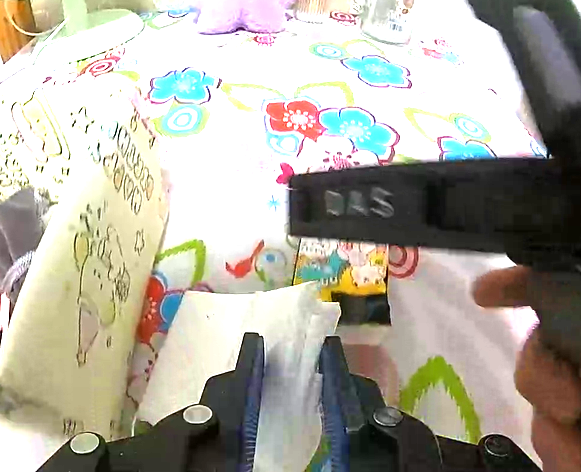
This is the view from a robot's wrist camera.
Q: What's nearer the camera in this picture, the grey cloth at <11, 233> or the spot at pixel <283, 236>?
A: grey cloth at <11, 233>
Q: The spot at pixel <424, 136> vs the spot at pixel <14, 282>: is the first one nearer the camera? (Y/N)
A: N
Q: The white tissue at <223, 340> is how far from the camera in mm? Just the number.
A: 148
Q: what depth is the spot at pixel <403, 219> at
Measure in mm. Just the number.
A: 81
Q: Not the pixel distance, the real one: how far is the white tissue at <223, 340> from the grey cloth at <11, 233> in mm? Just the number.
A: 117
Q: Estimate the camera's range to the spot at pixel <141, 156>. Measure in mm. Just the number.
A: 167
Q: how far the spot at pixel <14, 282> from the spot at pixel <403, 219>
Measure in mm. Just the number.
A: 175
